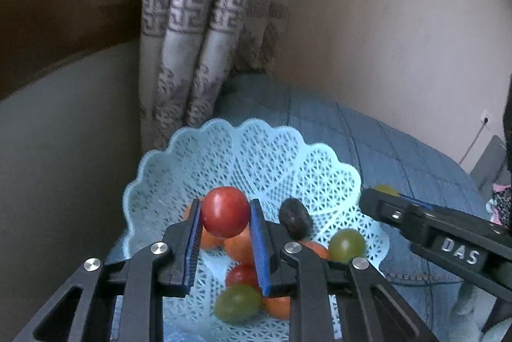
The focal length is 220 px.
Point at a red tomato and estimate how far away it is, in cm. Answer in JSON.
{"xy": [225, 210], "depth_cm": 10.7}
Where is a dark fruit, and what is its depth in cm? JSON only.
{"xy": [296, 219], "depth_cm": 18.0}
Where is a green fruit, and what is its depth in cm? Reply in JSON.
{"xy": [237, 303], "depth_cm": 11.5}
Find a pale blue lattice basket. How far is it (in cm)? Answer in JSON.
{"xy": [270, 163], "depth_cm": 23.9}
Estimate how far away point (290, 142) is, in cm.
23.5
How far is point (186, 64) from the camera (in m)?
0.205
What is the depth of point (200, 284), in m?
0.146
